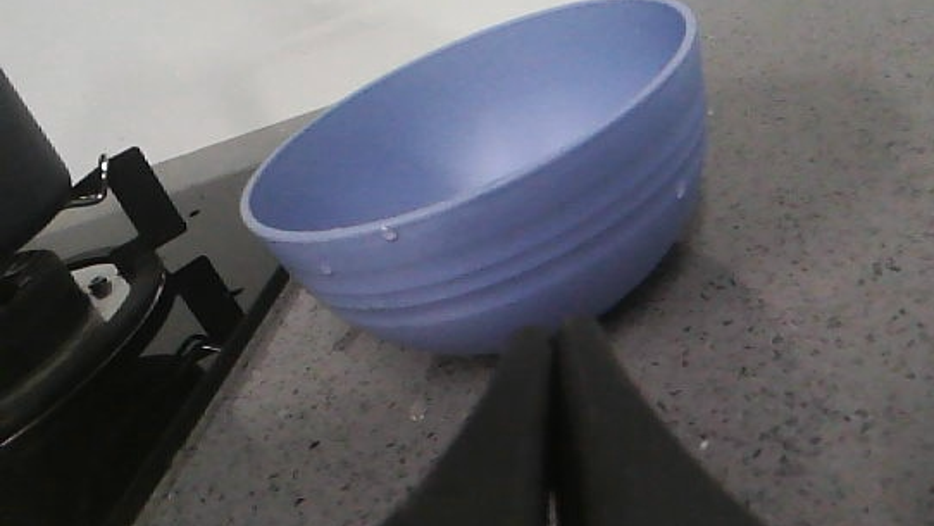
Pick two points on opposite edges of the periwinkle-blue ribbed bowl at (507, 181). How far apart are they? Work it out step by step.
True size ≈ 12.2 cm
Edges: (281, 263), (704, 115)
Apparent size = √((704 − 281)² + (263 − 115)²) = 448 px
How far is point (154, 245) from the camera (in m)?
0.421
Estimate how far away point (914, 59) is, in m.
0.343
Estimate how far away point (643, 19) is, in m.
0.287
